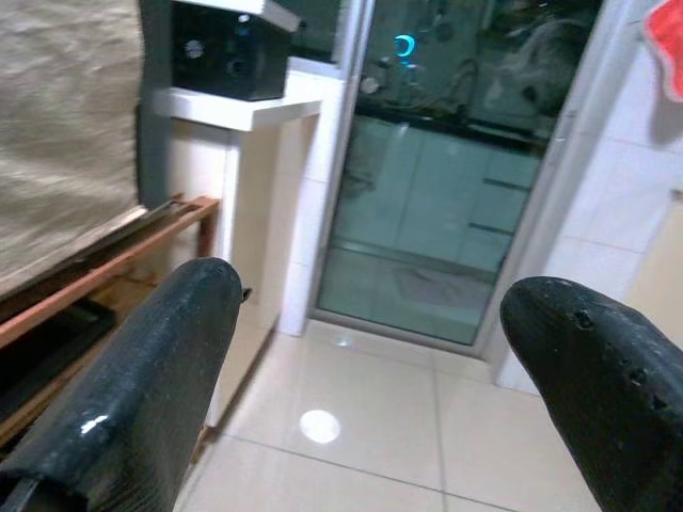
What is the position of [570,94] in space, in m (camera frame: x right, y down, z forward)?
(0.558, -0.374, 1.031)

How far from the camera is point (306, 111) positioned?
3.235 ft

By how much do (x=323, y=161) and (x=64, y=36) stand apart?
0.830 m

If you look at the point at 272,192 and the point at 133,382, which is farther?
the point at 272,192

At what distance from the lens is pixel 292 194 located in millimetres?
1123

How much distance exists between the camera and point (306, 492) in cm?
92.7

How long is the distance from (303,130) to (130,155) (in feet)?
2.040

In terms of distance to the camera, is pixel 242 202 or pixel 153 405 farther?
pixel 242 202

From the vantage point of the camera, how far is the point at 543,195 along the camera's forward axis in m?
1.178

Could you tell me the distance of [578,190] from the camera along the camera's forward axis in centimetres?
102.4

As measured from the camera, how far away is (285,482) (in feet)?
3.067

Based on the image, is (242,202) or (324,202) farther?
(324,202)

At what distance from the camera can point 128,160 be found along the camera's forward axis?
1.603 feet

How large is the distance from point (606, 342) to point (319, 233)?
119.1 cm

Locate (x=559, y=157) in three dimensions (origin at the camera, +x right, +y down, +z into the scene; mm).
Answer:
(570, -239, 1106)

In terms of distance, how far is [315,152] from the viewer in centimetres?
115.8

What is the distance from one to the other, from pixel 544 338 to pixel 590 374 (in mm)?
13
